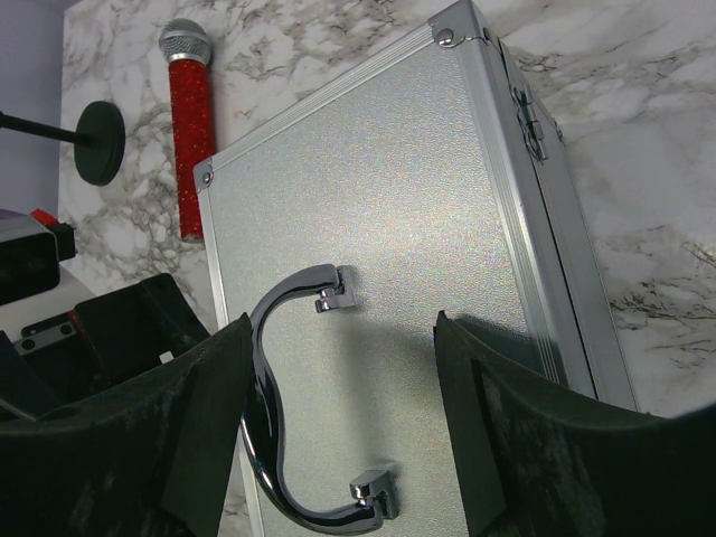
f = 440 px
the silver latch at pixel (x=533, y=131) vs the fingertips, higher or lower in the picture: higher
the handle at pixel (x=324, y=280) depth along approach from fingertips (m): 0.026
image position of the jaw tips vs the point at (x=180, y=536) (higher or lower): higher
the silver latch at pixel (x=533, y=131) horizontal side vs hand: right
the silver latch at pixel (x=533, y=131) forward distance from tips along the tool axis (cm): 7.4
